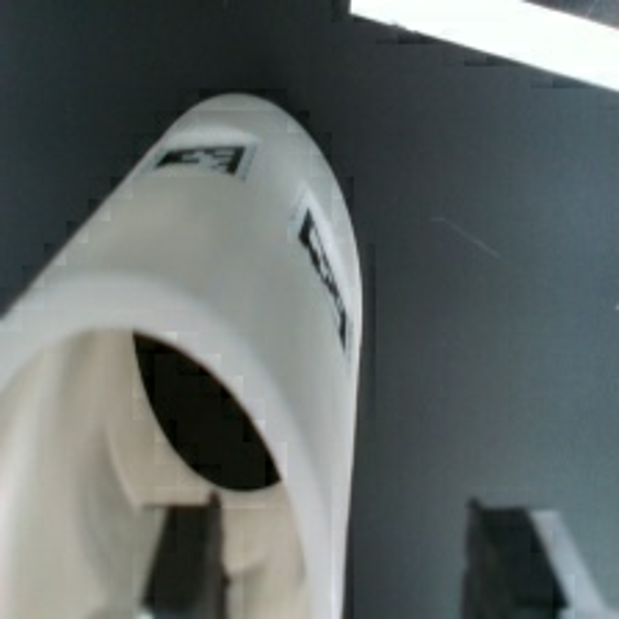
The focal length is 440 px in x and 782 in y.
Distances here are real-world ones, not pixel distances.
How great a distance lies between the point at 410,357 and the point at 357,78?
6.1 centimetres

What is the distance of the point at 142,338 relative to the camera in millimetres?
164

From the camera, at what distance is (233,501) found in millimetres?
170

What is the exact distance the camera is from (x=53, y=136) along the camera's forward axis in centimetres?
15.4

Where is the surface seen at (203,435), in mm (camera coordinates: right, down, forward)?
(-43, 28, 169)

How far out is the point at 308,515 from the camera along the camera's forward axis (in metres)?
0.063

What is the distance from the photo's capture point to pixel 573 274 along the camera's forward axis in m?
0.160

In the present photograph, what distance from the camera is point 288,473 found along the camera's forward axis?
0.204 ft

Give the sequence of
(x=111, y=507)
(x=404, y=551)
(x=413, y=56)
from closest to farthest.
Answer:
(x=111, y=507)
(x=413, y=56)
(x=404, y=551)

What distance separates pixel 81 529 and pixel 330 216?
3.18 inches

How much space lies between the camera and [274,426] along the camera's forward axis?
0.203 ft

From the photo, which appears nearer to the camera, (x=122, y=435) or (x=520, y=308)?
(x=122, y=435)

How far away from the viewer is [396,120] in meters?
0.153

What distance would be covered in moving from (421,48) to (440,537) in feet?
0.347

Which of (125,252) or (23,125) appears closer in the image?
(125,252)

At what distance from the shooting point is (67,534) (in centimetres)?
10.4

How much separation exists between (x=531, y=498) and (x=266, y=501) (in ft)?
0.341

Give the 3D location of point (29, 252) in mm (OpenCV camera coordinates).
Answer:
(-104, -11, 159)

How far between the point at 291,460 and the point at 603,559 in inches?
6.76

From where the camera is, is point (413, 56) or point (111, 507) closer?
point (111, 507)

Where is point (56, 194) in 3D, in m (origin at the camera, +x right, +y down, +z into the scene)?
(-0.092, -0.022, 0.157)

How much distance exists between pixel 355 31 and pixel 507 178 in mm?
61

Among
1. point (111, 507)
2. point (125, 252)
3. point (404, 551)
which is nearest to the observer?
point (125, 252)
